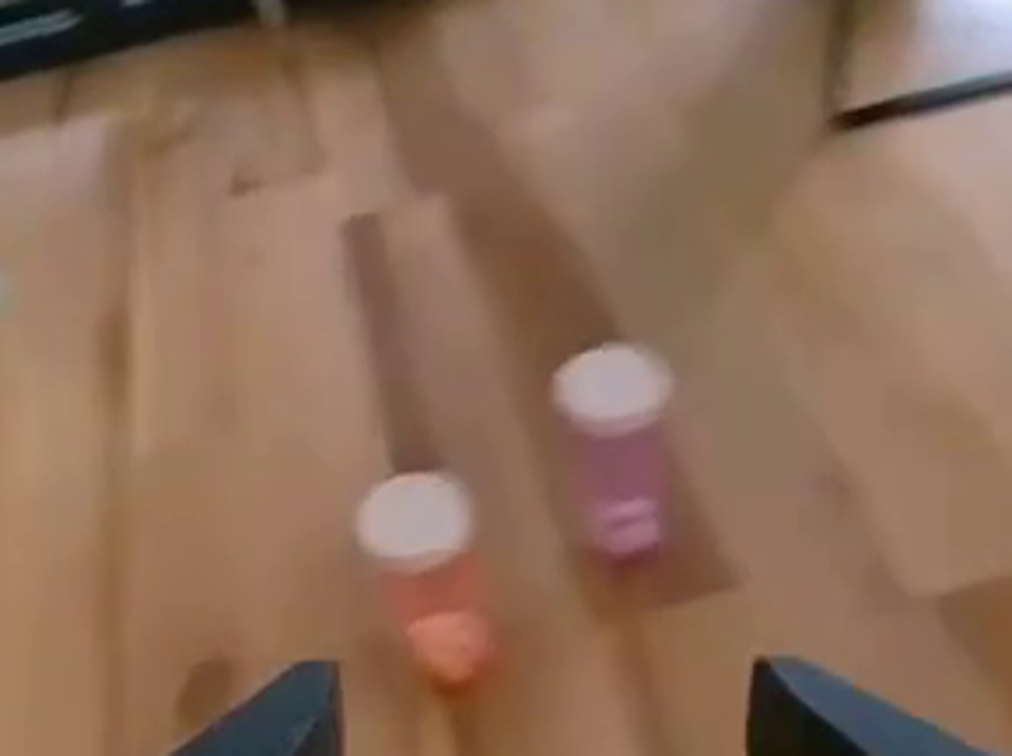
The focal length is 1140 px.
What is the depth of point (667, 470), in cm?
35.2
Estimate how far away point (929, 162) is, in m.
0.437
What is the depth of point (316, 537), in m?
0.357
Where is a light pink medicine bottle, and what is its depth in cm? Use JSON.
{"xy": [414, 512], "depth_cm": 27.2}
